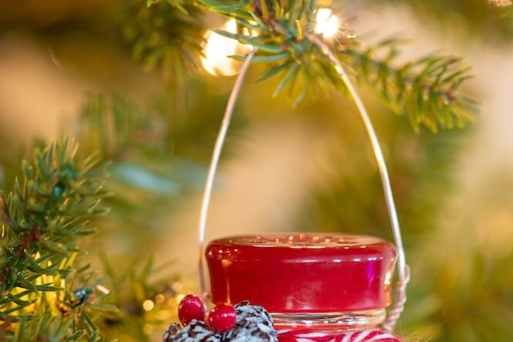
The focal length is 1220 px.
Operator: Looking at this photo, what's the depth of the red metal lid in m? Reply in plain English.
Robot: I'd say 0.264 m.
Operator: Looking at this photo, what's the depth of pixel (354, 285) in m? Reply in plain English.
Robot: I'd say 0.268 m.
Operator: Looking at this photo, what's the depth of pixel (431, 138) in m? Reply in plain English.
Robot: I'd say 0.366 m.
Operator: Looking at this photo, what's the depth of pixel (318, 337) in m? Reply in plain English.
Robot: I'd say 0.267 m.
